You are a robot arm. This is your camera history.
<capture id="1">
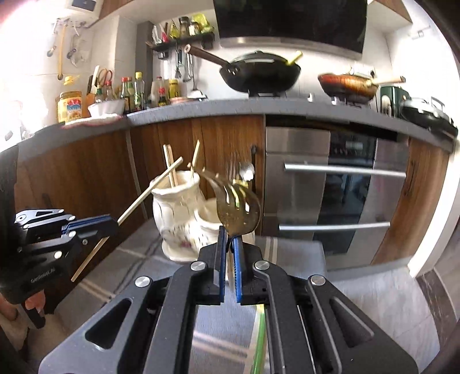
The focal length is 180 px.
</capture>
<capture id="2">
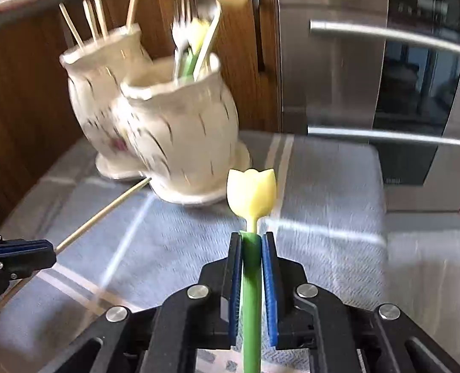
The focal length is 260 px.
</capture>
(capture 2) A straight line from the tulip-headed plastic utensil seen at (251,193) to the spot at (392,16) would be 447 millimetres long.
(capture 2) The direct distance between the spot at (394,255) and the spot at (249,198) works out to 750 millimetres.
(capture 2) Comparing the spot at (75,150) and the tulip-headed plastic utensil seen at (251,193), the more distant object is the spot at (75,150).
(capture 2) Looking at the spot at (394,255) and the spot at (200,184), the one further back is the spot at (394,255).
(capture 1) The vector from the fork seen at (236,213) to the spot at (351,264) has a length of 840 millimetres.
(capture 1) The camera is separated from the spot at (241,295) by 66 millimetres.
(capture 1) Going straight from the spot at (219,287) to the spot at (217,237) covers 160 millimetres.
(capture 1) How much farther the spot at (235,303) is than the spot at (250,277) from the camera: 152 millimetres.
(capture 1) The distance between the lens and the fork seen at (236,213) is 133 millimetres.
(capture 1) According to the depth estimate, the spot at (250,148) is 509 millimetres from the camera.
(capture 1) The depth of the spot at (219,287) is 68 millimetres.
